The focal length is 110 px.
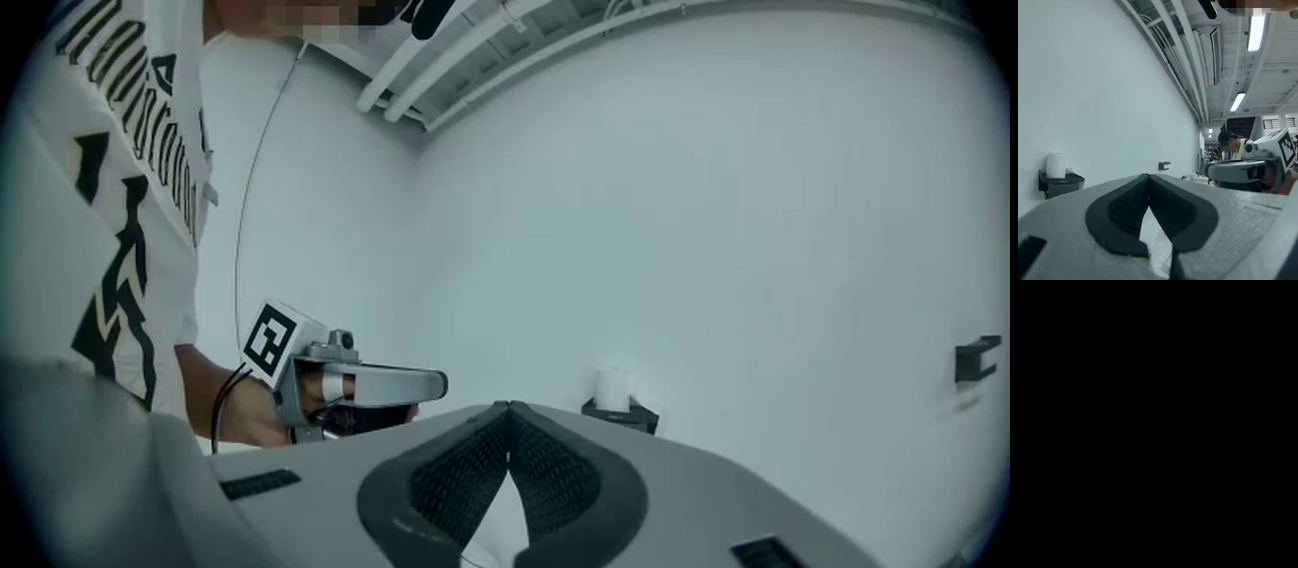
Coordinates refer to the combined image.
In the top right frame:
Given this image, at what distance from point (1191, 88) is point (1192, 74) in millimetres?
612

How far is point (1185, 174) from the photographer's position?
2.834 metres

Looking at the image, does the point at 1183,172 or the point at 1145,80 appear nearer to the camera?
the point at 1145,80

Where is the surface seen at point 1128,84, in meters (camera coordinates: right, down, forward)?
(-0.248, -0.462, 0.822)

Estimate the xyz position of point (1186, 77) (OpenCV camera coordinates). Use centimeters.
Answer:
(56.7, -119.4, 186.3)

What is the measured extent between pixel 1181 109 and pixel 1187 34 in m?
1.581

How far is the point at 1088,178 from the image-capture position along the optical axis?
555mm

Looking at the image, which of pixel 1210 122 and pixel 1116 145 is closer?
pixel 1116 145

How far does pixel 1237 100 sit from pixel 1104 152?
3.321 metres

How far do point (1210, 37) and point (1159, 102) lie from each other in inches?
45.64

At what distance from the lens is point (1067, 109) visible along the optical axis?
426 millimetres

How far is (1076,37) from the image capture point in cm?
35.9

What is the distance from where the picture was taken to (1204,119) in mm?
4217

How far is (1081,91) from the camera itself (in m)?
0.478

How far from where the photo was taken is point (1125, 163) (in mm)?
846

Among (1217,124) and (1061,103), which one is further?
(1217,124)

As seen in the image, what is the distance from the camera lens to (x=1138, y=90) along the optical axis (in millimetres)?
955
